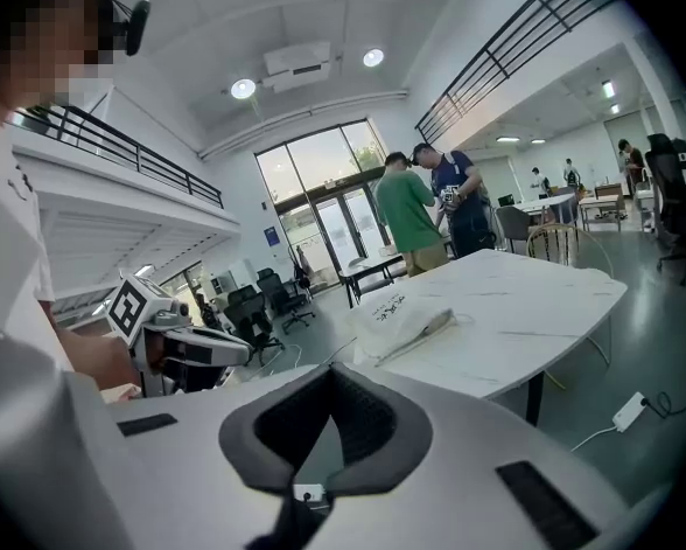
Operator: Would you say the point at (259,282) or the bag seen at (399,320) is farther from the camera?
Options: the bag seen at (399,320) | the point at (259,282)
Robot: the point at (259,282)
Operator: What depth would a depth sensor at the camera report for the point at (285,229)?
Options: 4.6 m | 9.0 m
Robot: 4.6 m
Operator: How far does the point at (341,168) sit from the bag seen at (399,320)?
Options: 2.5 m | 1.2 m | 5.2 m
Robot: 5.2 m
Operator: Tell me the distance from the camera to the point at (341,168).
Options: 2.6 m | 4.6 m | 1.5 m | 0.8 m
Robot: 4.6 m
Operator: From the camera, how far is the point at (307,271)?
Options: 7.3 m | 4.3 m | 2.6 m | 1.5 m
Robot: 4.3 m
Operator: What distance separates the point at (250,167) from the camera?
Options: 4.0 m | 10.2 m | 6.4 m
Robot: 4.0 m
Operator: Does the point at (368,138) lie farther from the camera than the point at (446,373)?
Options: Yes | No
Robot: Yes
